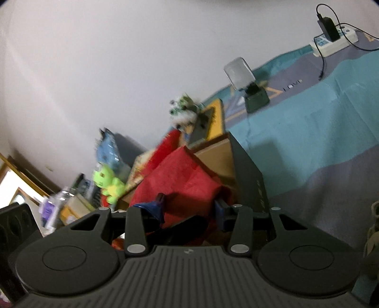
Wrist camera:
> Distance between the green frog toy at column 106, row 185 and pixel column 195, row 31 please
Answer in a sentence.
The green frog toy at column 106, row 185 and pixel column 195, row 31 sit about 25.9 inches from each other.
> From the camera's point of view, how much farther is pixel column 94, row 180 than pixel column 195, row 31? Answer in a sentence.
From the viewpoint, pixel column 94, row 180 is farther than pixel column 195, row 31 by approximately 9.7 inches.
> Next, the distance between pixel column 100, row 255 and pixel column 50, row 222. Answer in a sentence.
Measured point to point, pixel column 100, row 255 and pixel column 50, row 222 are 47.7 inches apart.
